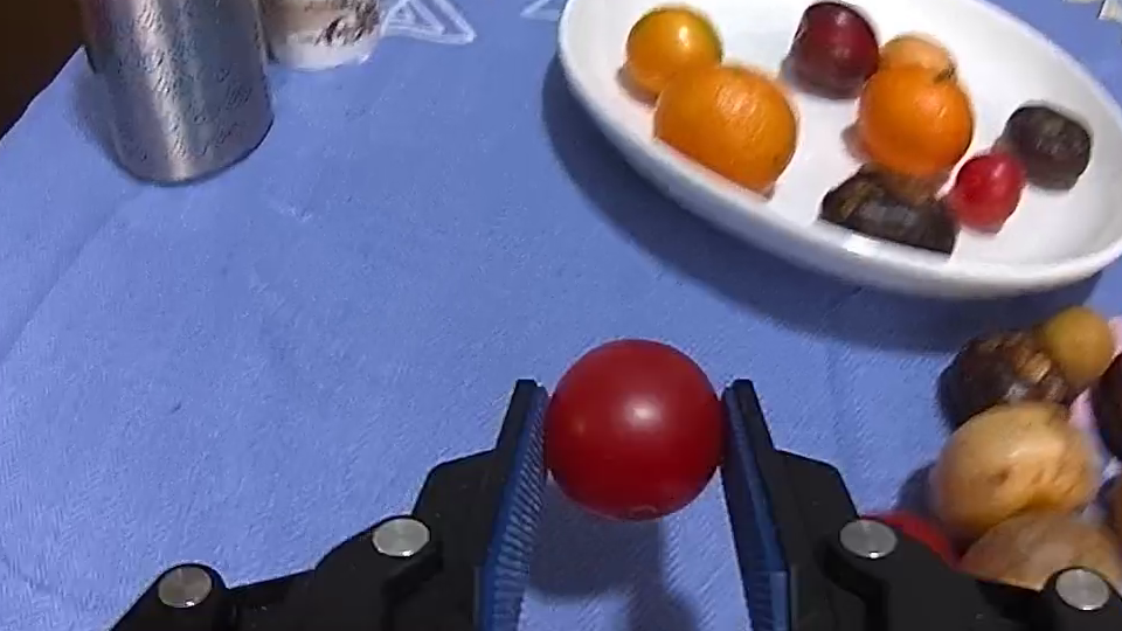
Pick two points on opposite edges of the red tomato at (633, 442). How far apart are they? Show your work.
True size ≈ 3.0 cm
Opposite edges: (633, 340), (633, 519)
Apparent size = 519 − 340 = 179 px
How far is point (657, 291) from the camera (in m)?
0.220
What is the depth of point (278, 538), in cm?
14.4
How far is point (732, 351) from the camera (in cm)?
20.6
